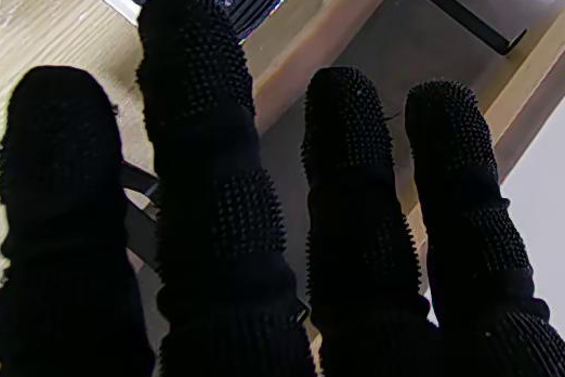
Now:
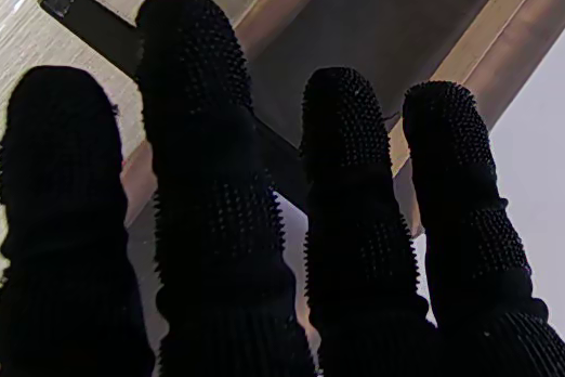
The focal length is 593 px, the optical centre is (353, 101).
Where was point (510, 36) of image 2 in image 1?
hidden
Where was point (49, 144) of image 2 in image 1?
on the gripper
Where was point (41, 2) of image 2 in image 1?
hidden
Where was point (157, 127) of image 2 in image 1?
on the gripper
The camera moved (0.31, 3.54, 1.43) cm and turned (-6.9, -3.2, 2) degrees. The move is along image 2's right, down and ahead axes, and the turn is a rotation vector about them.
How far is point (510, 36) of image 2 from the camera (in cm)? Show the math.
Match in image 1: hidden, so can't triangulate
Estimated depth ~ 49.2 cm
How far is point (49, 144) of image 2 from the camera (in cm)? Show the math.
Match in image 1: it moves with the camera, so can't triangulate
Estimated depth ~ 9.5 cm
